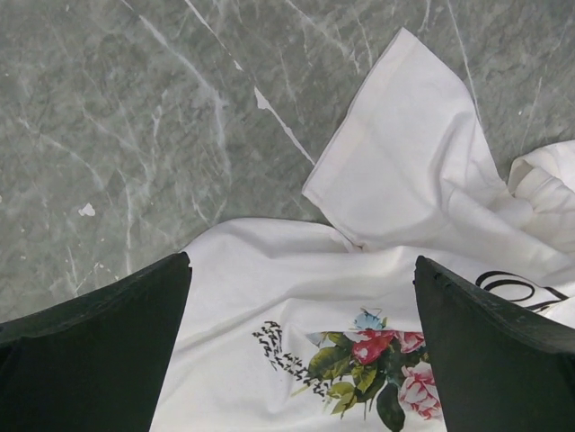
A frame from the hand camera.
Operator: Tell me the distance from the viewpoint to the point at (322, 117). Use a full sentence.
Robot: The picture puts the point at (322, 117) at a depth of 36.5 cm.
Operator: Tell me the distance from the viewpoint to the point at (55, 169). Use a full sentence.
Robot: The picture puts the point at (55, 169) at a depth of 33.7 cm.
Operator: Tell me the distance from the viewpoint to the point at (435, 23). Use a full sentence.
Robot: The picture puts the point at (435, 23) at a depth of 37.7 cm.
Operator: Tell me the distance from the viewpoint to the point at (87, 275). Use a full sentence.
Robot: The picture puts the point at (87, 275) at a depth of 34.3 cm.
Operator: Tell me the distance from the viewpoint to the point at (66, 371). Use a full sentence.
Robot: The picture puts the point at (66, 371) at a depth of 7.9 cm.
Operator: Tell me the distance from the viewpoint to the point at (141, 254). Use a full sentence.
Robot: The picture puts the point at (141, 254) at a depth of 34.8 cm.
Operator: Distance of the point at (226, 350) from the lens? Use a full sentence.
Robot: The camera sees the point at (226, 350) at a depth of 35.5 cm.
